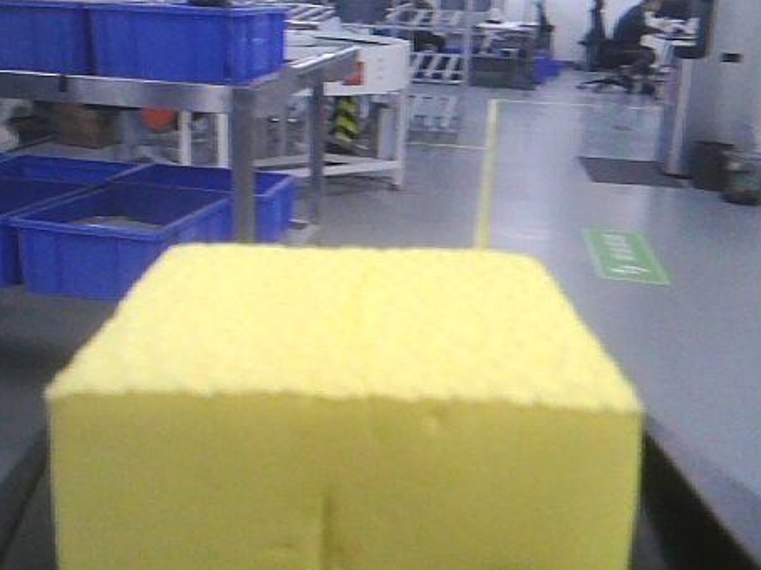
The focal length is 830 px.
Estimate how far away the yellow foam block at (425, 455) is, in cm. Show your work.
Real span ≈ 5.1 cm
Opposite edges: (51, 455), (641, 455)
Span in the image = 641 − 51 = 590 px
Depth = focal length × real span / span in the image = 830 × 5.1 / 590 = 7.2 cm
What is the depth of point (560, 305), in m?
0.091
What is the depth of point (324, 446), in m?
0.070
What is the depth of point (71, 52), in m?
1.853
